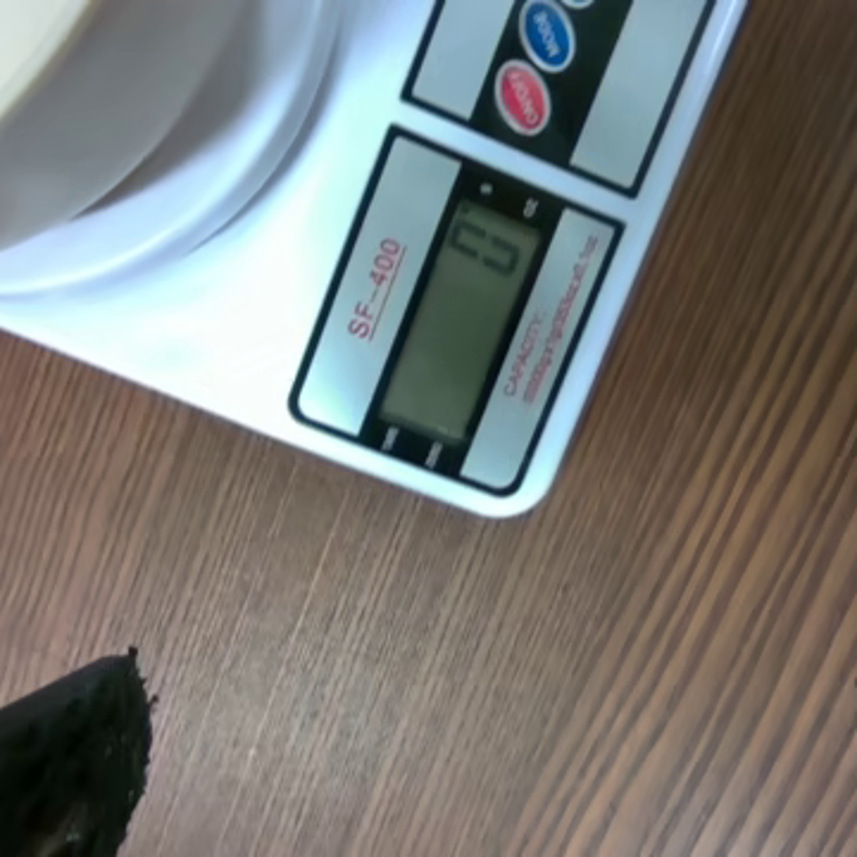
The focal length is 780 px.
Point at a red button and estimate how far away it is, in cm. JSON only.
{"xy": [520, 94], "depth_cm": 16.7}
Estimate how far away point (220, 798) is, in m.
0.208
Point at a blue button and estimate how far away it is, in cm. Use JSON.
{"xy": [548, 34], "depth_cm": 16.6}
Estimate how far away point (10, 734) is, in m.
0.072
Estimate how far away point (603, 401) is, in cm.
19.3
